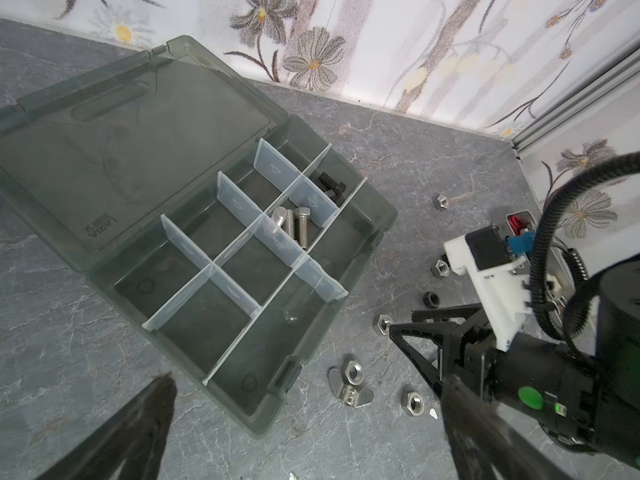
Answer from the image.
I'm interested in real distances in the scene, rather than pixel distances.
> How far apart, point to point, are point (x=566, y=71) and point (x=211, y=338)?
around 814 millimetres
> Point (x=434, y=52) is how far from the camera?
around 488 millimetres
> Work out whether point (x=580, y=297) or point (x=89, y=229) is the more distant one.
point (x=89, y=229)
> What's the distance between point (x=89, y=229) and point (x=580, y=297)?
around 409 millimetres
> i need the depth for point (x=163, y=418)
around 87 millimetres
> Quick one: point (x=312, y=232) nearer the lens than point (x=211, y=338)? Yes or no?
no
